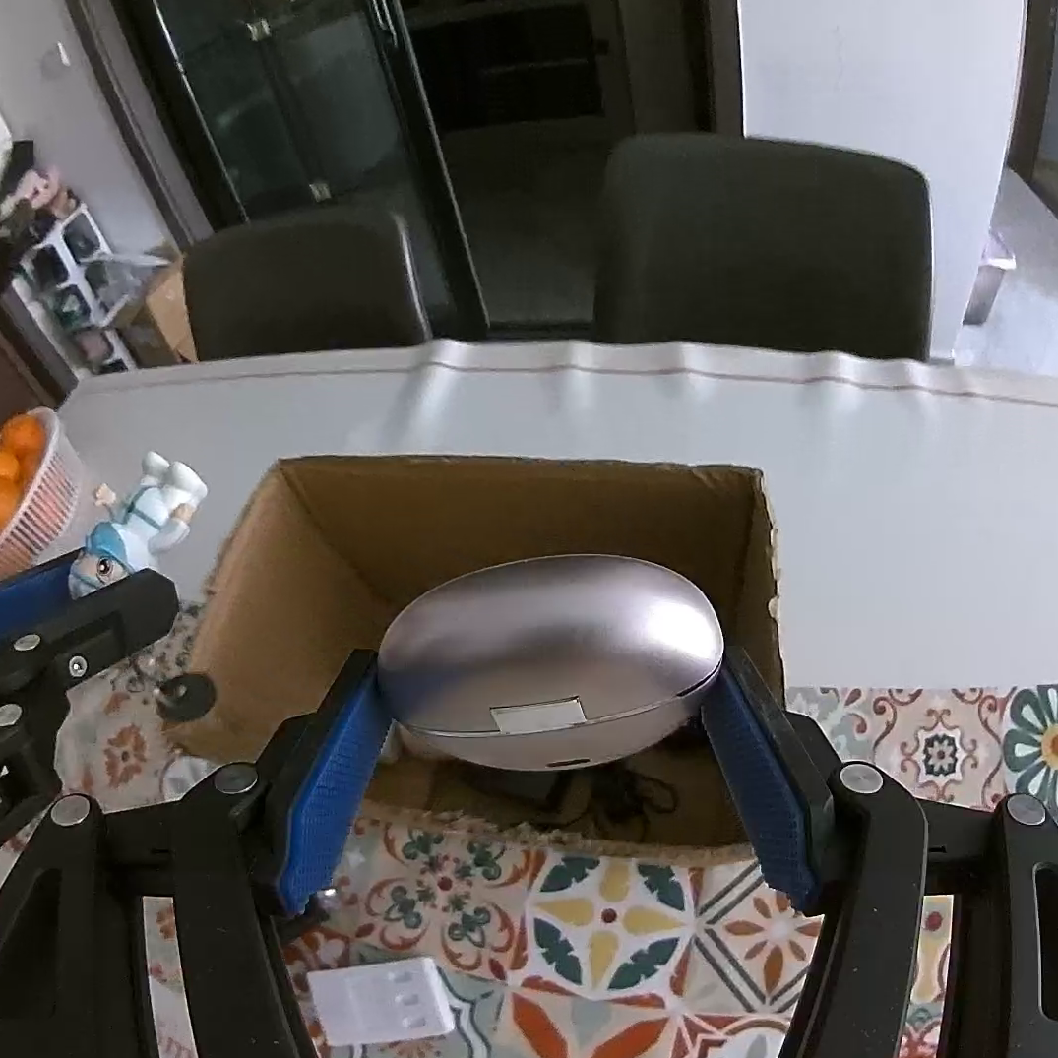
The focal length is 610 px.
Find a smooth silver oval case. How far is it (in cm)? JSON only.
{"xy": [573, 657], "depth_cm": 9.0}
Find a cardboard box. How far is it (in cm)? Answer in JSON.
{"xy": [338, 541], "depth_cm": 33.5}
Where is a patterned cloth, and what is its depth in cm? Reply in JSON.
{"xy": [599, 977], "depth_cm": 24.6}
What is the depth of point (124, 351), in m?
1.645
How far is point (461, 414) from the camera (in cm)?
51.2
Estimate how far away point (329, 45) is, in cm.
109.4
